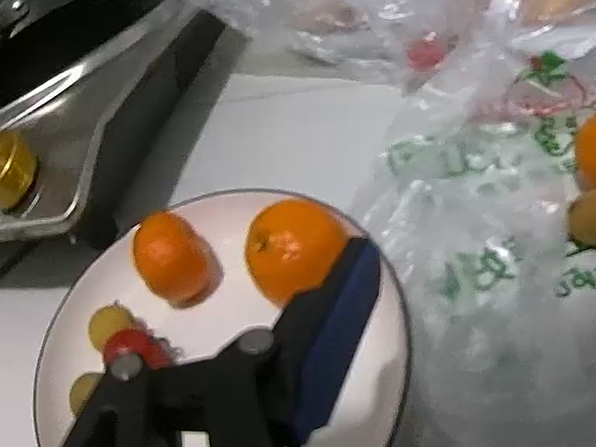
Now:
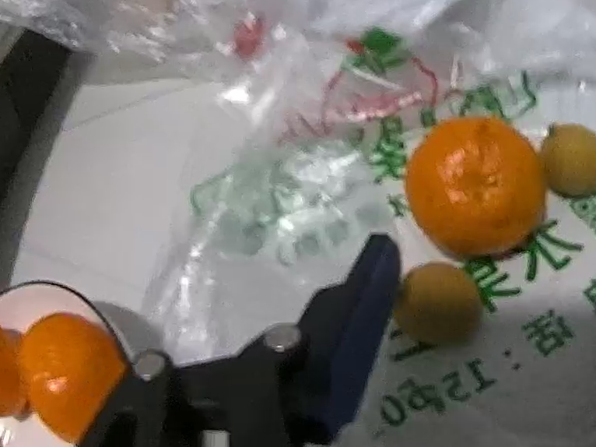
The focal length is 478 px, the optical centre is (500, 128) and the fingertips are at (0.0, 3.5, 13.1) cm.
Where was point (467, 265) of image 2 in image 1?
out of view
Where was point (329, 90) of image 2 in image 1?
[509, 91]
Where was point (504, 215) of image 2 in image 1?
out of view
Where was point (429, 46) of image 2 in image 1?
[582, 69]
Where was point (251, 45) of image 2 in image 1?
[430, 58]
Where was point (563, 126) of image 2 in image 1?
out of view
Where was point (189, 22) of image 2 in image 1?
[367, 34]
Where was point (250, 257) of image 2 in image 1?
[449, 191]
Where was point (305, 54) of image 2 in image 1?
[498, 62]
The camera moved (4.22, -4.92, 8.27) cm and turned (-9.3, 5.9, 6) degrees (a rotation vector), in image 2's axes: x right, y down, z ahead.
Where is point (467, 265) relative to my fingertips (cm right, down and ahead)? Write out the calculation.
In image 1: out of view, so can't triangulate
Depth: about 15.5 cm
Right of the camera: about -1.1 cm
Down from the camera: about 4.6 cm
From the fingertips = (right, down, depth) - fingertips = (-1.1, 4.6, 15.5) - (0.0, 3.5, 13.1) = (-1.1, 1.1, 2.4) cm
Between the fingers? no
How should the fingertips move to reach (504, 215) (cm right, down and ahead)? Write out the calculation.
In image 1: out of view, so can't triangulate
Depth: about 13.6 cm
Right of the camera = (x - centre x) * depth / focal length = (504 - 500) * 13.6 / 478 = 0.1 cm
Down from the camera = (y - centre y) * depth / focal length = (215 - 128) * 13.6 / 478 = 2.5 cm
From the fingertips = (right, down, depth) - fingertips = (0.1, 2.5, 13.6) - (0.0, 3.5, 13.1) = (0.1, -1.0, 0.5) cm
Between the fingers? maybe
